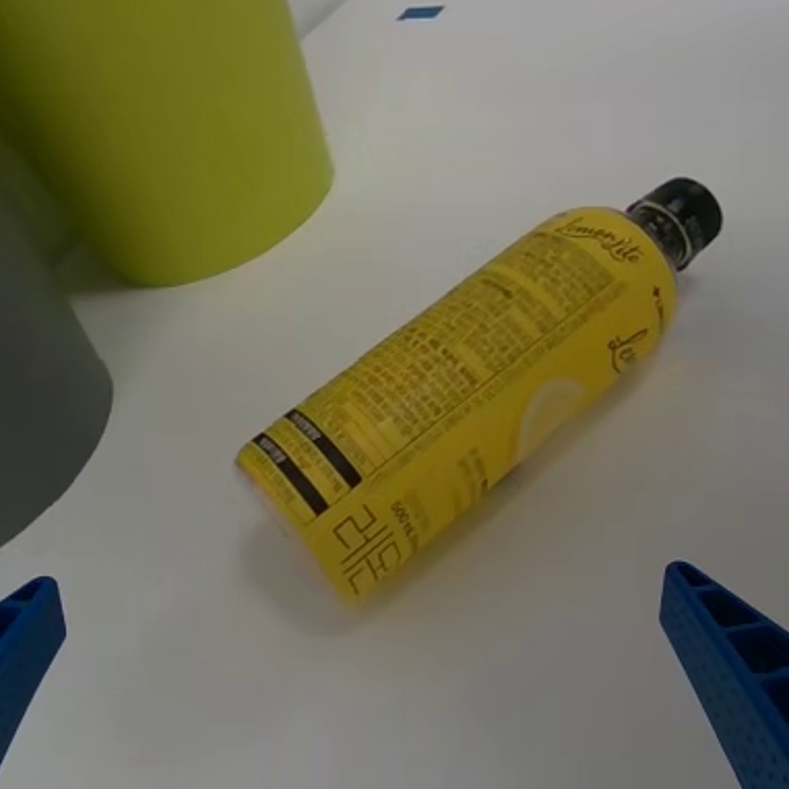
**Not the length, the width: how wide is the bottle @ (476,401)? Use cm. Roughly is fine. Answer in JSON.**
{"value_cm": 6}

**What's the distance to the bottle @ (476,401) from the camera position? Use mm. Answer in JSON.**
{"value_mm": 260}

